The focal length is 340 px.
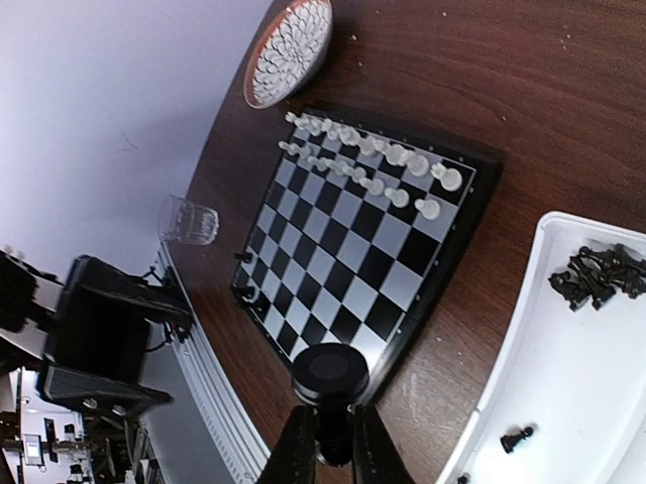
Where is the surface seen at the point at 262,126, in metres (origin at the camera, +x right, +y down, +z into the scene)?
(-0.106, -0.183, 0.529)

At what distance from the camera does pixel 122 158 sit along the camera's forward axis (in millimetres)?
659

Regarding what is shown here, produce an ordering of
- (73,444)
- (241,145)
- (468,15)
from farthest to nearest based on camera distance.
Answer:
(73,444)
(241,145)
(468,15)

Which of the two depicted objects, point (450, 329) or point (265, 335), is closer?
point (450, 329)

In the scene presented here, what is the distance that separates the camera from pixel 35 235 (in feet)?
1.962

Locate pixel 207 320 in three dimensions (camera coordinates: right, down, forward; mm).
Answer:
(-210, 141, 561)

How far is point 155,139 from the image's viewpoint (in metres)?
0.685

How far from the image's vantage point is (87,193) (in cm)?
64.3

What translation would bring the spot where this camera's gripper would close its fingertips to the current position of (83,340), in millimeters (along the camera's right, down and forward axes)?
(-153, 8, 76)

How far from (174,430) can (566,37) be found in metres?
0.904

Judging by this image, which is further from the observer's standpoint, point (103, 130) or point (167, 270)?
point (167, 270)

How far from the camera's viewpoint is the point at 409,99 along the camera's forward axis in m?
0.322

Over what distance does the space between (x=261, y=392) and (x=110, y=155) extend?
0.597 metres

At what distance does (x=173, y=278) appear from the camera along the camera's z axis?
0.704 meters

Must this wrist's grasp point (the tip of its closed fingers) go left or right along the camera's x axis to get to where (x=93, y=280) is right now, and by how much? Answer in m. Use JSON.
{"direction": "left", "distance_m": 0.140}

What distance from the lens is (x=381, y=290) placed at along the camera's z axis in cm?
29.4

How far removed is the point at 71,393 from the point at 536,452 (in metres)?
0.299

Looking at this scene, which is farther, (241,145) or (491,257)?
(241,145)

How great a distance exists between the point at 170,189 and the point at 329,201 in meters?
0.561

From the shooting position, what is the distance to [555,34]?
21.3 centimetres

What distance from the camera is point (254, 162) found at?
52.2 cm

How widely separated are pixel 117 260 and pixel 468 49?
86.1 cm

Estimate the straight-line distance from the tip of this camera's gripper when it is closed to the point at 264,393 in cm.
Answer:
36.5

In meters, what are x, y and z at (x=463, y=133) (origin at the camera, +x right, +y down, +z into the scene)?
(0.118, -0.093, 0.274)

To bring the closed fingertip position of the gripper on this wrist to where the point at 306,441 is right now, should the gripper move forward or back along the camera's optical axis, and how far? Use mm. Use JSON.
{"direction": "back", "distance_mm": 19}

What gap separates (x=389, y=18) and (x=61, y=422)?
421.8cm

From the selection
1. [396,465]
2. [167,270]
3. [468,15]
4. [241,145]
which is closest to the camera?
[396,465]
